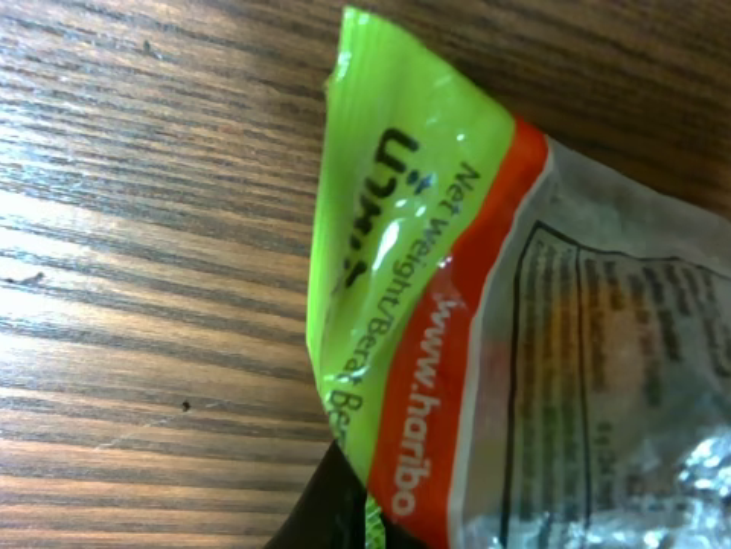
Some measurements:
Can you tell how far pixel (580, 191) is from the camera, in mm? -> around 71 mm
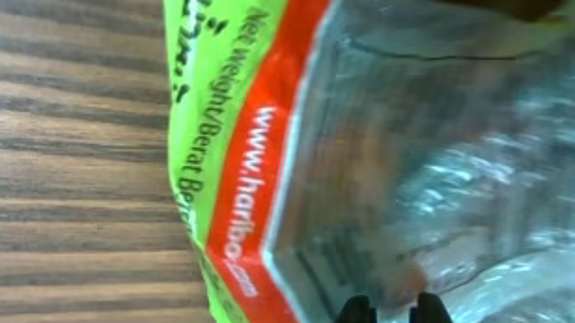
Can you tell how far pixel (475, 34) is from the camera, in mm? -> around 104 mm
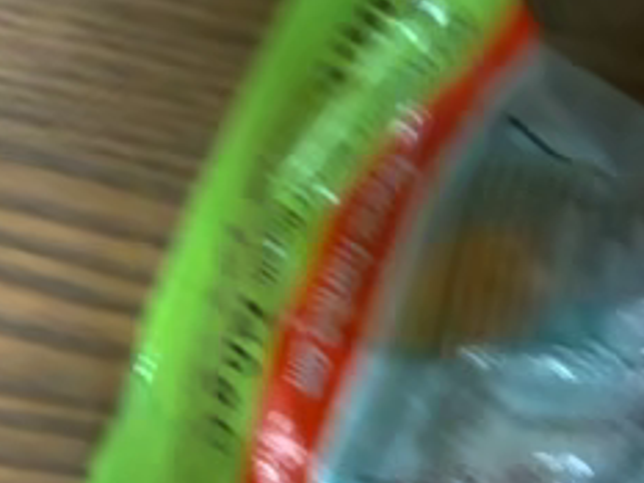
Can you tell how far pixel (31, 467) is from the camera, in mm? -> around 123 mm
